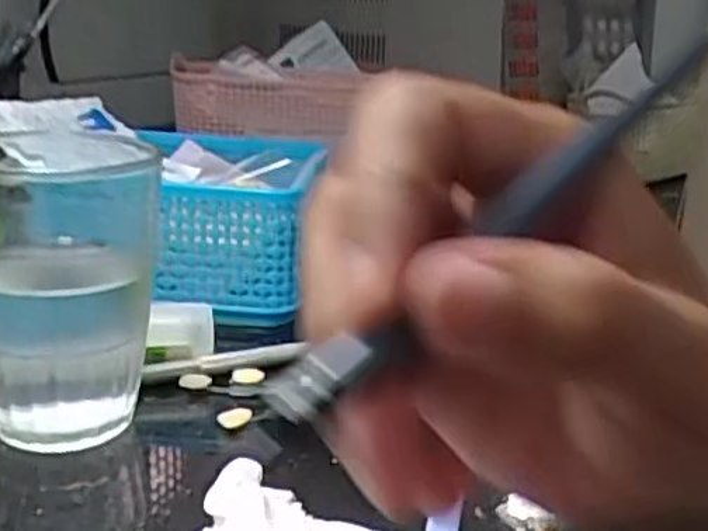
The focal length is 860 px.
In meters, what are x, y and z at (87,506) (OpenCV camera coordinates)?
(-0.078, 0.071, 0.256)

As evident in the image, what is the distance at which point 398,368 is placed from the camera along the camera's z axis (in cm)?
13.0

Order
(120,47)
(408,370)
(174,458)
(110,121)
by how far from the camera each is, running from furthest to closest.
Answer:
(120,47), (110,121), (174,458), (408,370)

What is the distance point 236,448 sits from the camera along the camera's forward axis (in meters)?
0.295

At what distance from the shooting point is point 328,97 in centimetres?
63.2

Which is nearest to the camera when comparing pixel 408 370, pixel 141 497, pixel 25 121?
pixel 408 370

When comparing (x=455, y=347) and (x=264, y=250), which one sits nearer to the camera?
(x=455, y=347)

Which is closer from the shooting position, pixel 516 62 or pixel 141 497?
pixel 141 497

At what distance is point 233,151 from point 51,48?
49.1 centimetres

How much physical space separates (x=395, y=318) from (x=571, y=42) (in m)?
0.828

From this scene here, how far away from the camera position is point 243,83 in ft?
2.074

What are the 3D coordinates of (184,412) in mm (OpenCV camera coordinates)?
(-62, 53, 316)

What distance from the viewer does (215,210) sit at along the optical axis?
381 millimetres

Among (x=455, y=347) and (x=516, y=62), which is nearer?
(x=455, y=347)

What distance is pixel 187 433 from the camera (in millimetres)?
300

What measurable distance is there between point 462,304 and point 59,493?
17.9 centimetres

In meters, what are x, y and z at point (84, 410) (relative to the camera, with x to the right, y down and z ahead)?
(-0.091, 0.049, 0.294)

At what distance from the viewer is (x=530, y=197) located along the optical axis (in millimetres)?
154

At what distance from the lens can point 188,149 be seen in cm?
49.6

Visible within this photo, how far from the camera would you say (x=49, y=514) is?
251 mm

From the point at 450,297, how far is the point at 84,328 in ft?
0.658

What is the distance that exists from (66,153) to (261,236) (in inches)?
4.75
